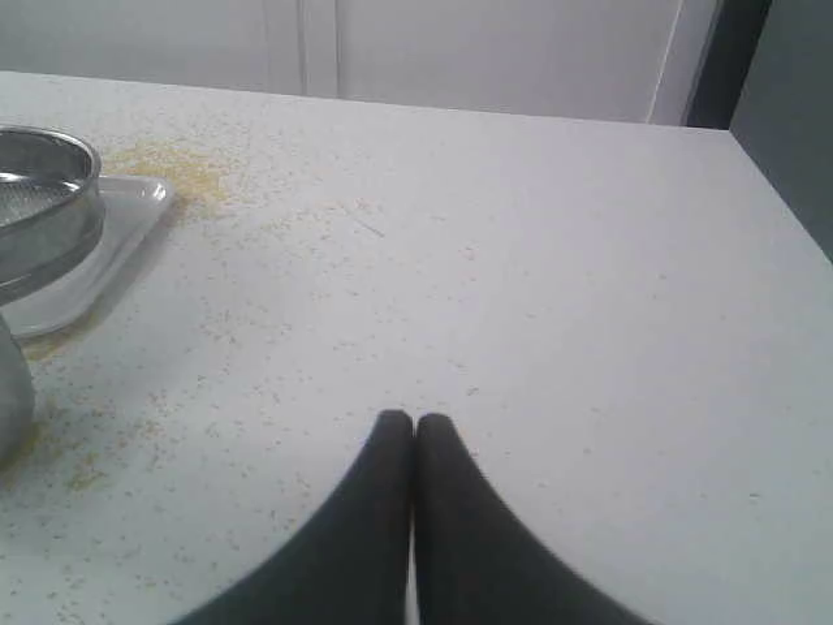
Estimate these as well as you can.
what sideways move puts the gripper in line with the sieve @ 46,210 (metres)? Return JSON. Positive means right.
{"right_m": -0.218}
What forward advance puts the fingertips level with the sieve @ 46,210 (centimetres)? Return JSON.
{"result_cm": 28.1}
